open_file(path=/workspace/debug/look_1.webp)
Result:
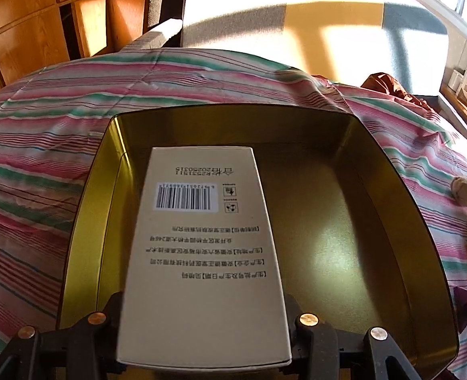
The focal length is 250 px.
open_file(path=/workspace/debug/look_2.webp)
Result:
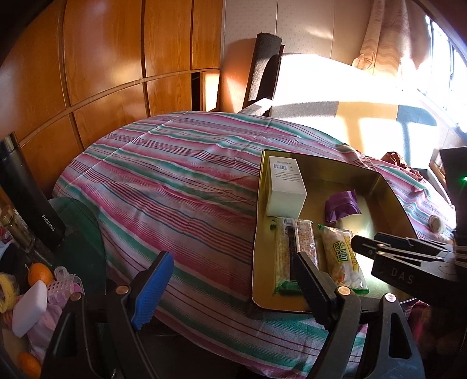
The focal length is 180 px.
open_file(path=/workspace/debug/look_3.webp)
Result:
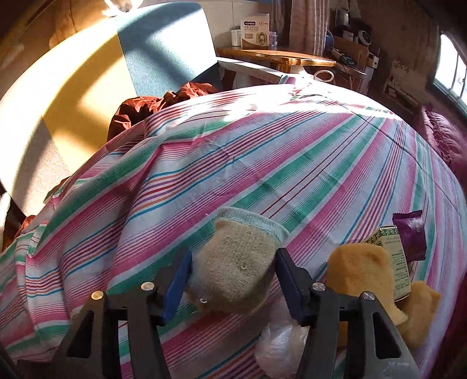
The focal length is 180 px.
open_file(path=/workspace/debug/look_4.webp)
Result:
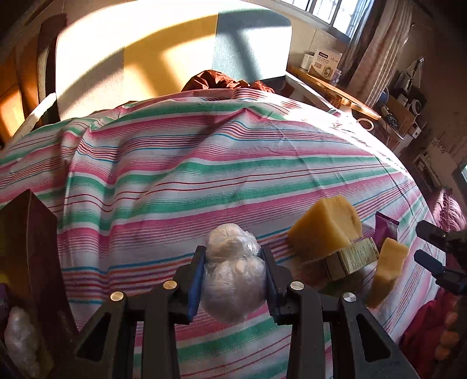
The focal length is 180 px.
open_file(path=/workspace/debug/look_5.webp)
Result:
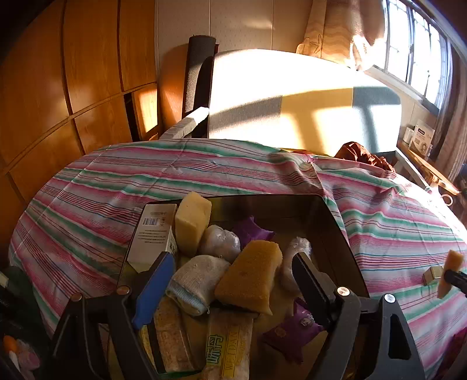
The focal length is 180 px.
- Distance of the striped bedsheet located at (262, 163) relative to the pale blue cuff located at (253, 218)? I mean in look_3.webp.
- The distance is about 10.4 centimeters.
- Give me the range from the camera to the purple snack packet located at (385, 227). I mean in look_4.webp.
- It's roughly 19.4 centimeters from the lens.
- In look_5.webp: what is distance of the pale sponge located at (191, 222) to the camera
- Maybe 21.2 centimeters.
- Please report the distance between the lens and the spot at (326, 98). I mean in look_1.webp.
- About 35.4 centimeters.
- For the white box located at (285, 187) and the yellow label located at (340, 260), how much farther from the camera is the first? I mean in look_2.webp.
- Around 6.4 centimeters deeper.
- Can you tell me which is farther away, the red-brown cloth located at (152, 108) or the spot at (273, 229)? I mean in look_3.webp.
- The red-brown cloth located at (152, 108) is further away.
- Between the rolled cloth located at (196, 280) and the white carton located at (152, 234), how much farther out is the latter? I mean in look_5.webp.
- The gap is 3.6 centimeters.
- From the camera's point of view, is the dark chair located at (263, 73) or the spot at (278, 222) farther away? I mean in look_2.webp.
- The dark chair located at (263, 73) is deeper.
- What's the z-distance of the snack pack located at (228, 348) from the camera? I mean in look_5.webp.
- 13.2 centimeters from the camera.
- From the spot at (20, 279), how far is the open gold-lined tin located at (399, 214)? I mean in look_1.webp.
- That's roughly 36.5 centimeters.
